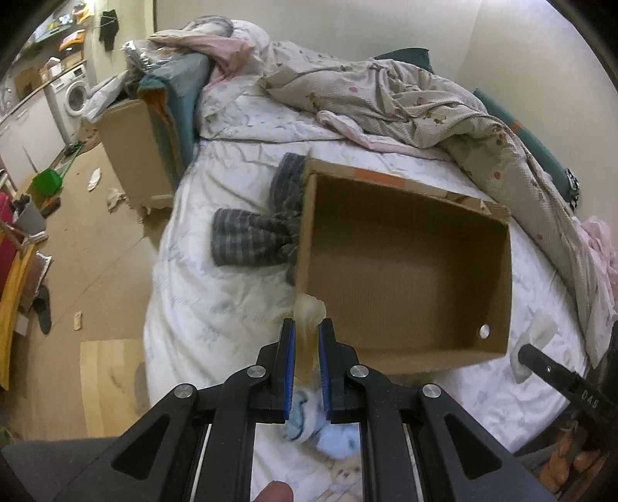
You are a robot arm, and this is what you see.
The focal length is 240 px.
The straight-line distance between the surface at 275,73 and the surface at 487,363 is 90.9 cm.
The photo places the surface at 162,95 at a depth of 29.0 cm.
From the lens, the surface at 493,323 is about 25.3 cm away.
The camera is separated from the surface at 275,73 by 56.9 cm.
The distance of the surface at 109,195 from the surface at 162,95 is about 100.7 cm.
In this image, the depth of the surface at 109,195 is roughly 90.7 cm.
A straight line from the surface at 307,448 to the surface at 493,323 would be 29.8 cm long.
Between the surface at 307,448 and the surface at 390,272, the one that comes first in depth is the surface at 307,448.
